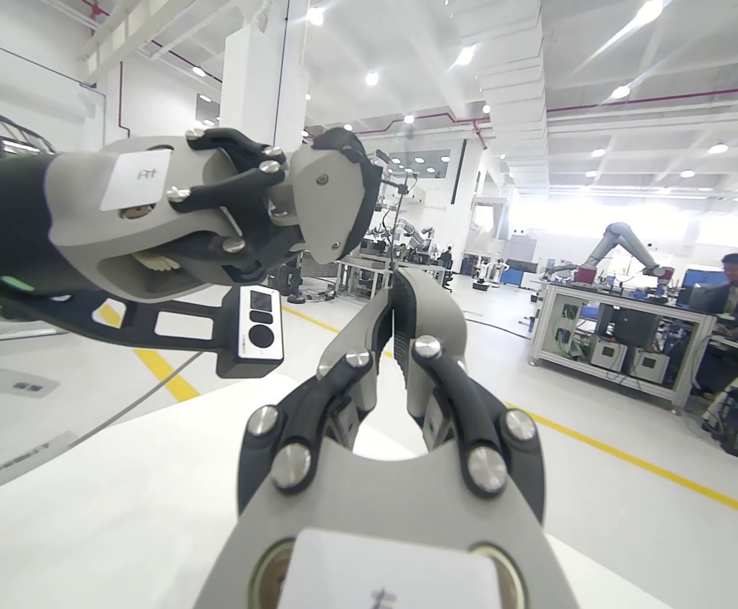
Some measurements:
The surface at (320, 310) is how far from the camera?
Approx. 3521mm
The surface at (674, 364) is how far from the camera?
Approx. 2438mm
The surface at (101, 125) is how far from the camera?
Approx. 5200mm
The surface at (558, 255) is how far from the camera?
Approx. 6515mm
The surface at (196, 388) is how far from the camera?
Approx. 1585mm
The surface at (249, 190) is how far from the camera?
Approx. 104mm
